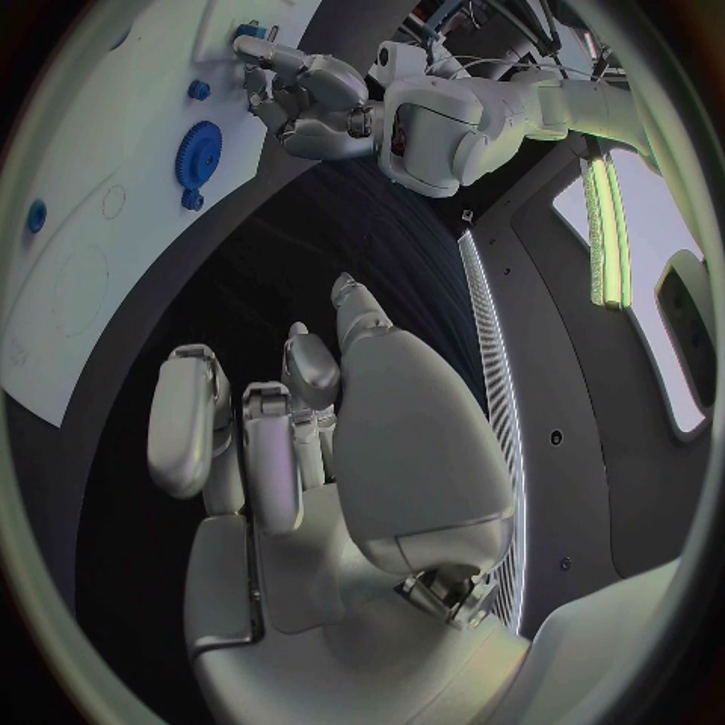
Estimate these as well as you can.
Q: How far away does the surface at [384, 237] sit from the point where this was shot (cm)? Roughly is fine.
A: approximately 126cm
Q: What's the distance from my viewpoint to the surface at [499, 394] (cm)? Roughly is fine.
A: approximately 140cm
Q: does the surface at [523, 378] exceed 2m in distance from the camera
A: nope
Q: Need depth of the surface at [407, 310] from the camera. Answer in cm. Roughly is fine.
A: approximately 113cm
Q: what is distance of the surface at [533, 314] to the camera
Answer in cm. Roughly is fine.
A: approximately 134cm
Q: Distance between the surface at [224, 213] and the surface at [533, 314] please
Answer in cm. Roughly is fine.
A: approximately 205cm
